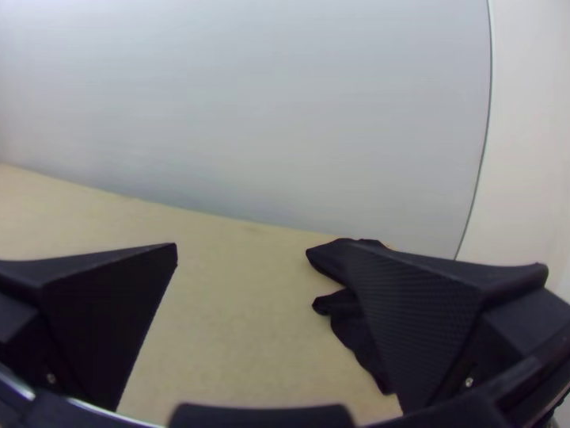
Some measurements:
Find the depth of point (98,59). Give it in metres. Reply in plain English. Answer: Roughly 0.488m.
What's the range from the camera to point (206,101)? Give it in metres. Reply in plain English. Answer: Around 0.546m.
Point (98,59) and point (482,138): distance? Give it in metres. Reply in plain English. Answer: They're about 1.062m apart.
Give me the depth of point (199,155). Give it in metres. Reply in plain English. Answer: Close to 0.584m.
Any idea how far point (91,110) is from point (371,187)? Give it in metres. Reply in plain English. Answer: Looks like 0.734m.
Could you tell me how far apart point (199,155) and point (206,101) really are? Give it in metres. Reply in plain English. Answer: Around 0.125m, point to point.
Depth to point (430,97), please. Give it in metres. Reply in plain English. Answer: About 0.558m.
